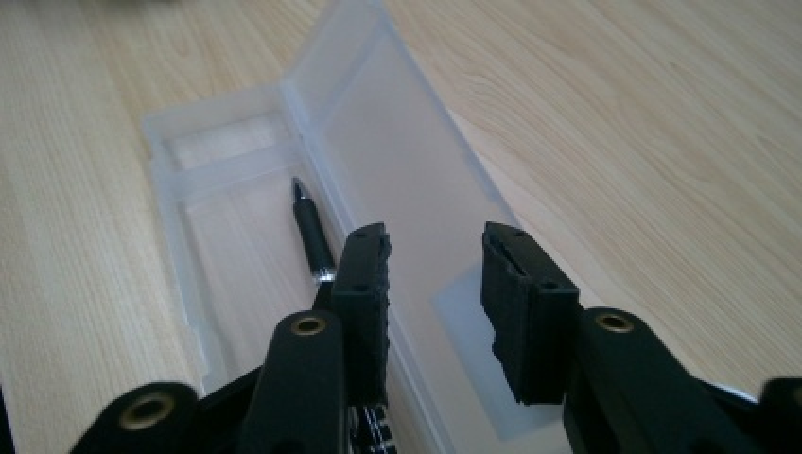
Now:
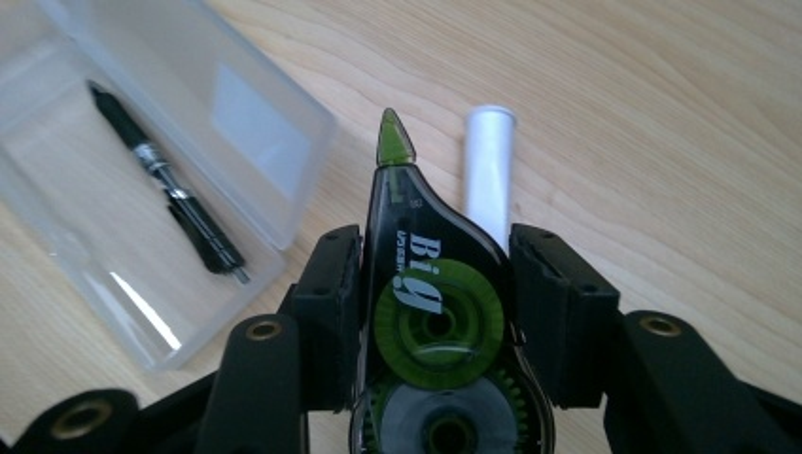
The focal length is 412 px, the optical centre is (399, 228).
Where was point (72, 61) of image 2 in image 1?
[283, 149]
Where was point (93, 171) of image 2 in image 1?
[263, 275]
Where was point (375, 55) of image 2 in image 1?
[587, 258]
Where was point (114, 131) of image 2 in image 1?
[298, 238]
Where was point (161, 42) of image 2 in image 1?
[373, 161]
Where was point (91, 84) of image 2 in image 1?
[297, 183]
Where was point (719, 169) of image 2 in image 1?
out of view
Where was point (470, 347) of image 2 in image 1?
out of view
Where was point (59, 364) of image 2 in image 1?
out of view
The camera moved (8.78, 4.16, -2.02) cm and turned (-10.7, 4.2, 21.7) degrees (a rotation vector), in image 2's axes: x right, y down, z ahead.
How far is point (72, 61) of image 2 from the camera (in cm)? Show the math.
Same point in image 1: (283, 149)
Lens distortion: small
Corrected for the turn = (283, 149) rotated by (10.7, -4.2, -21.7) degrees = (206, 123)
Disparity in x = 206 − 72 = 134 px
Pixels from centre = 206 − 399 = -193 px
Depth = (focal length × move right − pixels from centre × move ahead) ÷ disparity = (412 × 8.78 − (-193) × (-2.02)) ÷ 134 = (3617.36 − 389.86) ÷ 134 = 3227.5 ÷ 134 = 24.1 cm
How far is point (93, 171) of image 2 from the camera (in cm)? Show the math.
Same point in image 1: (263, 275)
Lens distortion: small
Corrected for the turn = (263, 275) rotated by (10.7, -4.2, -21.7) degrees = (245, 253)
Disparity in x = 245 − 93 = 152 px
Pixels from centre = 245 − 399 = -154 px
Depth = (focal length × move right − pixels from centre × move ahead) ÷ disparity = (412 × 8.78 − (-154) × (-2.02)) ÷ 152 = (3617.36 − 311.08) ÷ 152 = 3306.28 ÷ 152 = 21.8 cm
